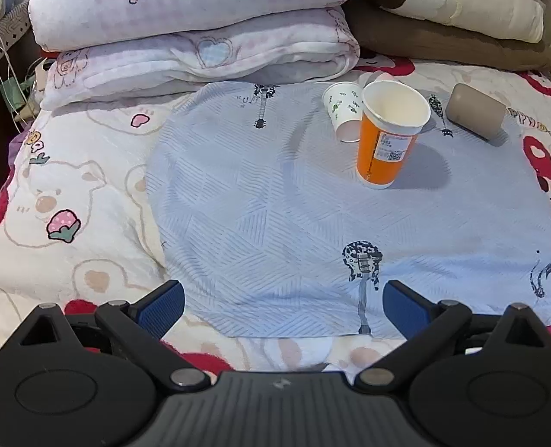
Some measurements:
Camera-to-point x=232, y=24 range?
Approximately 50.7 cm.

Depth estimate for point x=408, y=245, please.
Approximately 39.1 cm.

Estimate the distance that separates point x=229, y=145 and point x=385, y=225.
Approximately 26.3 cm.

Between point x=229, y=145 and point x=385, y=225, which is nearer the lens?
Point x=385, y=225.

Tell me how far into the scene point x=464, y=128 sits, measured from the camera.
Approximately 50.8 cm.

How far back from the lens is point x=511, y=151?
Approximately 48.1 cm.

